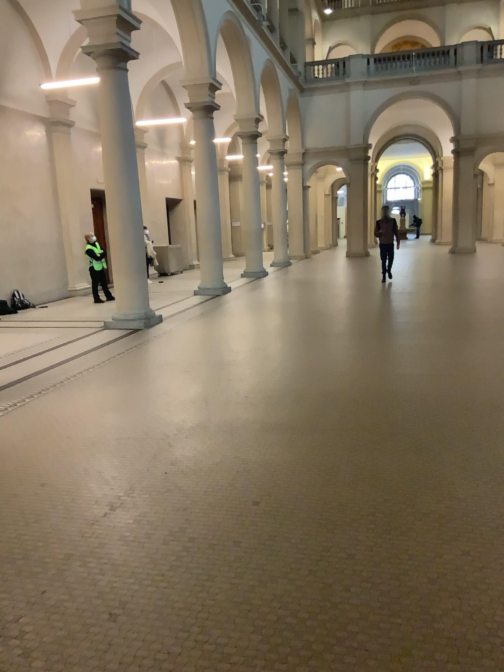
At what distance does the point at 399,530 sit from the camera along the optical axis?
2.76 meters

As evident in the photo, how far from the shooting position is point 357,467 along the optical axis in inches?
137

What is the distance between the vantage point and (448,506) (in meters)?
2.96

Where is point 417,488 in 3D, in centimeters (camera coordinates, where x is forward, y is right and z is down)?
(317, 95, 91)

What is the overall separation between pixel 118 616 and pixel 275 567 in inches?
27.8

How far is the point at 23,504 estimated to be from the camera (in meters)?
3.21

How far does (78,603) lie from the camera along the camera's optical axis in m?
2.33

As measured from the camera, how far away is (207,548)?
2.68 meters

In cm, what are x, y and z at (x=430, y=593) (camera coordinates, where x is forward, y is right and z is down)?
(230, 74, 109)

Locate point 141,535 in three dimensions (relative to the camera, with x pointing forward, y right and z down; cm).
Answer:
(282, -55, 105)

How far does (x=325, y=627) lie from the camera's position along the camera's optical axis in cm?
213

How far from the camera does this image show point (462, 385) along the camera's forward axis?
4898 millimetres

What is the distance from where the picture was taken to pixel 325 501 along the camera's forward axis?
309 cm

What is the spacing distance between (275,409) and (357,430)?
0.77 meters

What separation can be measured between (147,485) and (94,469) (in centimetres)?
46

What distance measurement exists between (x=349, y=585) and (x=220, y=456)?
60.7 inches
